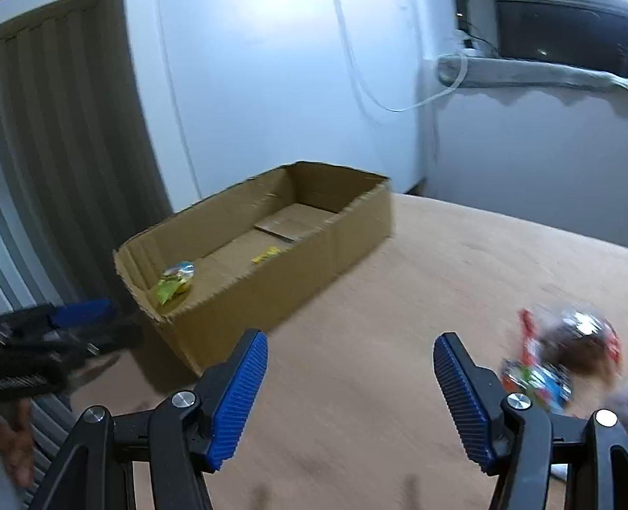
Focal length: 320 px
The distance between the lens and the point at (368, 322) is 24.3 centimeters.
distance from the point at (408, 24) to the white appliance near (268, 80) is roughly 45.2 centimeters
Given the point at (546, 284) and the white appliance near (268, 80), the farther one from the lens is the white appliance near (268, 80).
